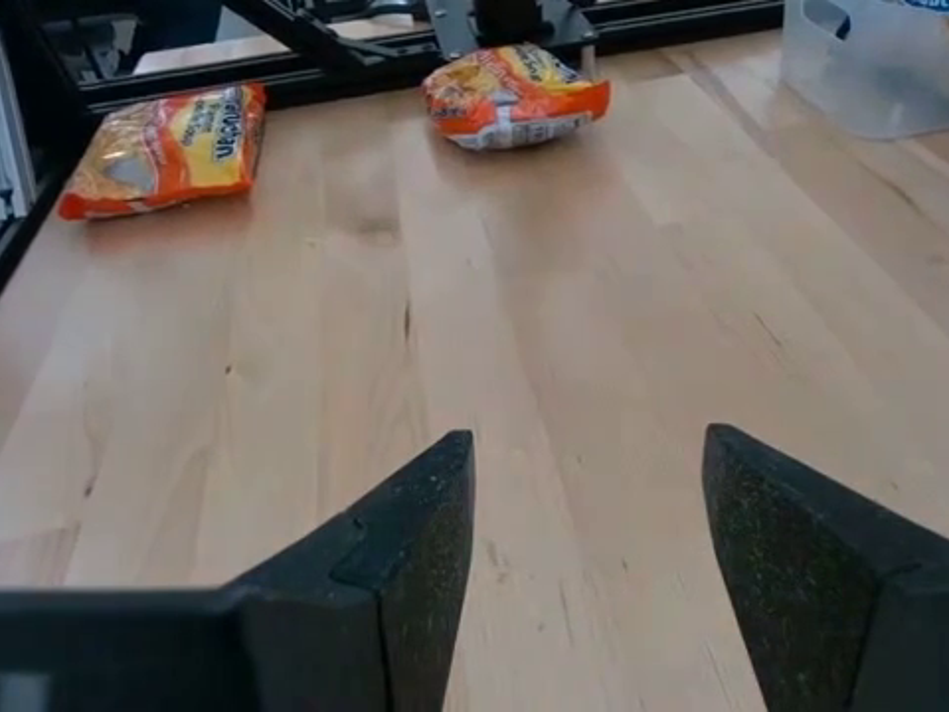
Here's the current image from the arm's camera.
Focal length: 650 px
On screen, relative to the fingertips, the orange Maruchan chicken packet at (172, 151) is higher.
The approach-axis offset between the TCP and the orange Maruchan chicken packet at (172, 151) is 33.2cm.
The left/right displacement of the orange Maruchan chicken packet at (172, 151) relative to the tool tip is 23.8cm to the left.
